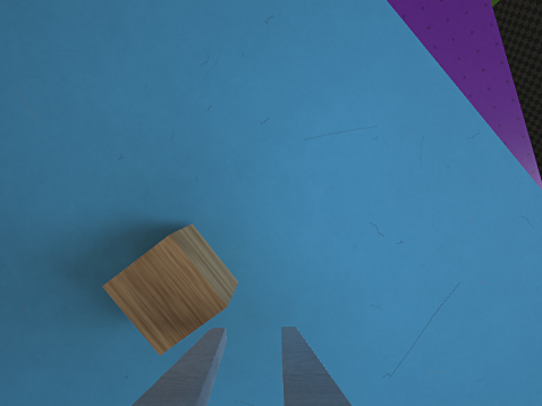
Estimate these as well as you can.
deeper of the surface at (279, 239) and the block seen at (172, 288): the surface at (279, 239)
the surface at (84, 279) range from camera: 14.4 centimetres
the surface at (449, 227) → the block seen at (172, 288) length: 14.0 centimetres
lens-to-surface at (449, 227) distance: 13.3 centimetres
